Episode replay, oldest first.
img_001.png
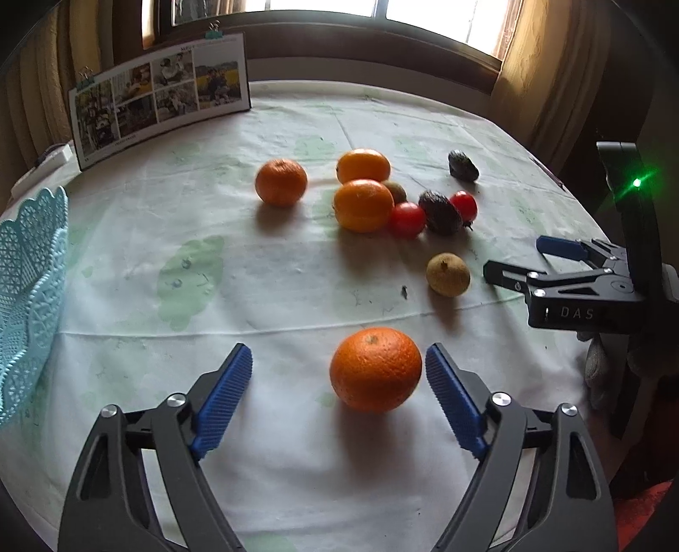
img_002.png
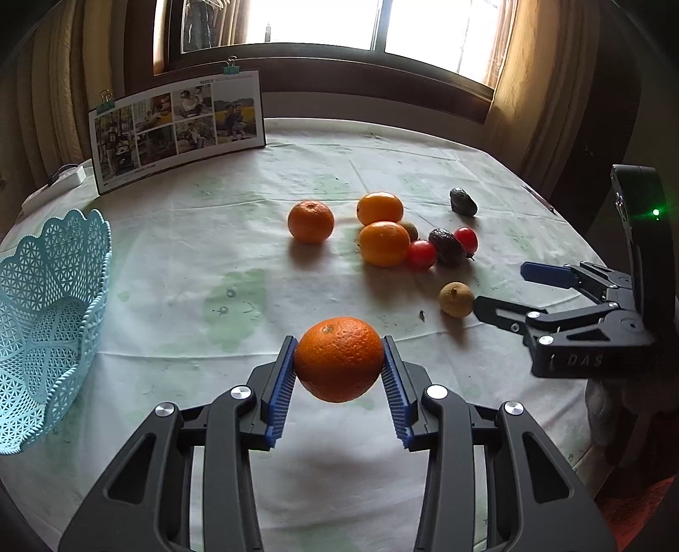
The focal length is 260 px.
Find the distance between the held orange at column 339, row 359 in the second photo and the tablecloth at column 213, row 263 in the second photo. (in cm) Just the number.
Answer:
15.0
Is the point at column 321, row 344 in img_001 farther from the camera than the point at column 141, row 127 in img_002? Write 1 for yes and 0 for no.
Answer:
0
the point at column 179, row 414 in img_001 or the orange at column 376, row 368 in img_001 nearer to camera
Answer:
point at column 179, row 414 in img_001
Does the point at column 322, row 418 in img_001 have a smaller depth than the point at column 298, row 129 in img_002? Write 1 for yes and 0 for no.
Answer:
1
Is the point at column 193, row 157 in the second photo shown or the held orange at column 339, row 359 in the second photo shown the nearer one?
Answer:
held orange at column 339, row 359 in the second photo shown
